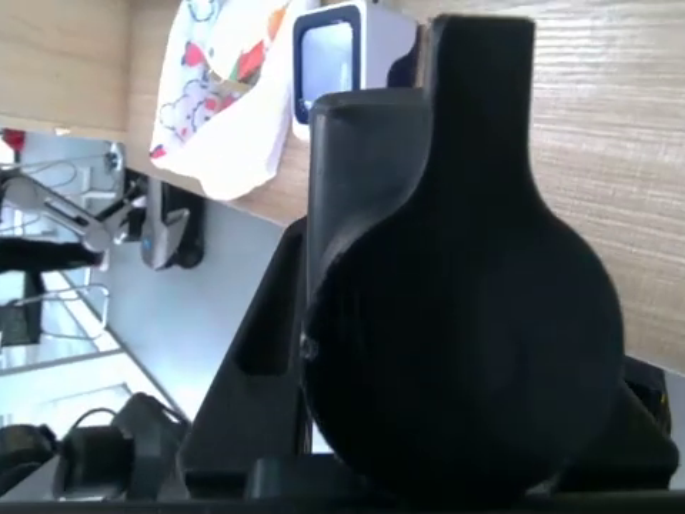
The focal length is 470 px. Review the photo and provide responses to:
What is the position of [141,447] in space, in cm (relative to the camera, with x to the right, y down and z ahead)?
(-24.6, 23.5, 57.6)

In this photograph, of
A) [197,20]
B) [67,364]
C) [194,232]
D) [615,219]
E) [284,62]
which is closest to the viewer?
[615,219]

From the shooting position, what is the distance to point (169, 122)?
581mm

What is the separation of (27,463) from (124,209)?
1821mm

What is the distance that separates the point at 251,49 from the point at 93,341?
3336 millimetres

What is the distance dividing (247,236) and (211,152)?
4.721ft

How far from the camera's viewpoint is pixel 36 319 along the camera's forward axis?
3.03 m

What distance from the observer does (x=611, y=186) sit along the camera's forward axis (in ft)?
0.95

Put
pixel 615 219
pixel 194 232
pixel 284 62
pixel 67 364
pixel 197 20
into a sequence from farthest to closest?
pixel 67 364 → pixel 194 232 → pixel 197 20 → pixel 284 62 → pixel 615 219

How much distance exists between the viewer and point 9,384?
8.850 feet

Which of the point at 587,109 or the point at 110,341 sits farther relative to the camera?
the point at 110,341

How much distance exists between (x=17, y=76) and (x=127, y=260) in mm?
2306

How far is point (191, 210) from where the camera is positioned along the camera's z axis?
210.3 centimetres

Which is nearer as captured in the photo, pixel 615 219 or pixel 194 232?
pixel 615 219

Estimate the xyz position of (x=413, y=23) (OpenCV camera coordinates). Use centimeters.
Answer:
(5.8, -18.9, 37.2)

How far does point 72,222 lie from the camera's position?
6.416 ft

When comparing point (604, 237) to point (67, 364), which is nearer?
point (604, 237)

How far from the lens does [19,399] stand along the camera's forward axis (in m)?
2.76

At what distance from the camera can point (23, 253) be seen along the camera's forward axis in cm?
279.3

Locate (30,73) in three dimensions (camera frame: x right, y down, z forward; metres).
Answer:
(-0.522, -0.308, 0.781)

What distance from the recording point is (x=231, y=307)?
2.04 m

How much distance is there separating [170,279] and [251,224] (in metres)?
0.83

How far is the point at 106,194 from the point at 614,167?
3.07 metres
